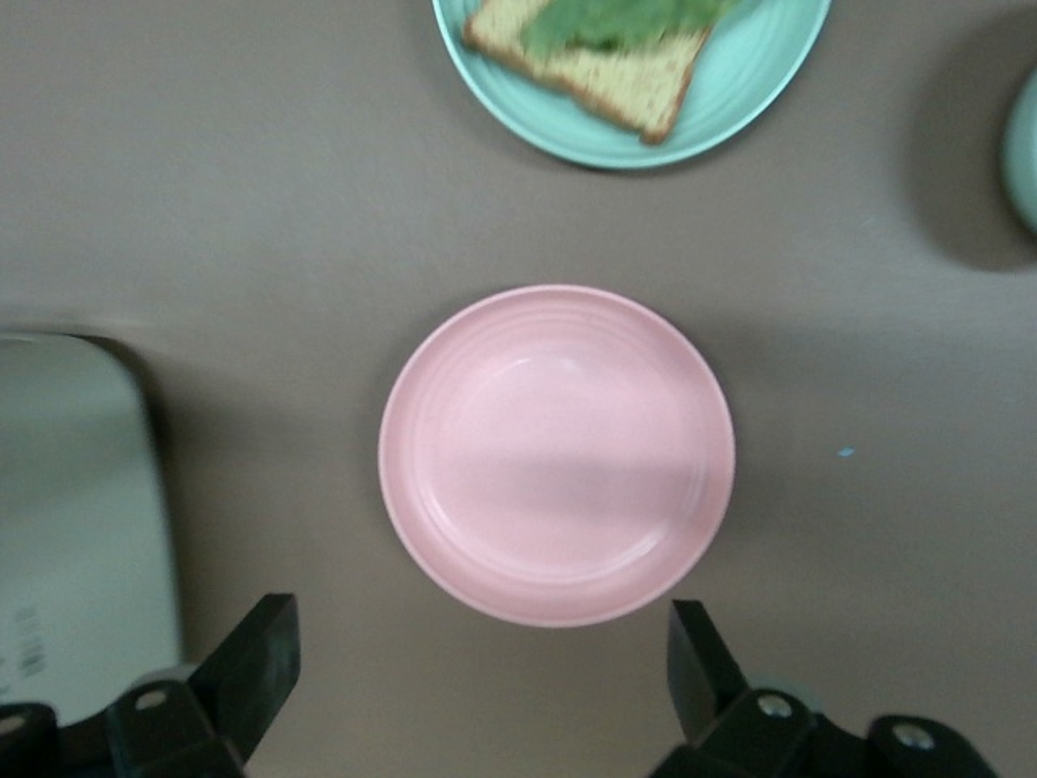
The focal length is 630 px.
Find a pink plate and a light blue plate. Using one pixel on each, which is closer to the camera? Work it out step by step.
Pink plate: pixel (556, 446), depth ~ 37.7 cm
Light blue plate: pixel (754, 52), depth ~ 32.4 cm
Compare the depths: 32.4 < 37.7
Closer to the camera: light blue plate
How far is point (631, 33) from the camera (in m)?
0.300
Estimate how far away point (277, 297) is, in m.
0.365
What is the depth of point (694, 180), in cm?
34.6
